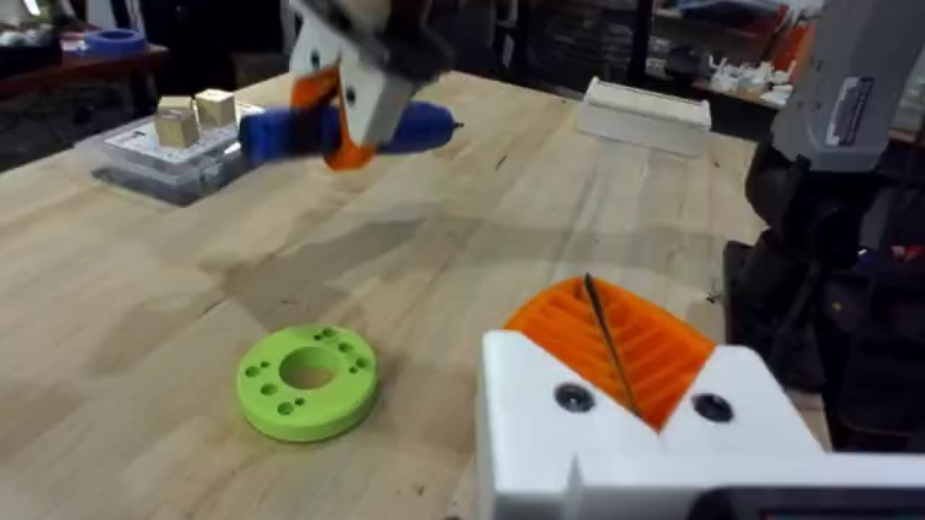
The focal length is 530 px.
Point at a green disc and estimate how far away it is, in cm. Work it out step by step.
Location: (307, 370)
Opposite edges: (237, 383), (375, 383)
Size in the image = 375 − 237 = 138 px
Real size ≈ 8.3 cm
Depth = focal length × real size ÷ size in the image = 530 × 8.3 ÷ 138 = 31.9 cm
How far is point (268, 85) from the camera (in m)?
0.807
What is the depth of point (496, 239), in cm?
52.3
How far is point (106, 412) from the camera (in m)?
0.317
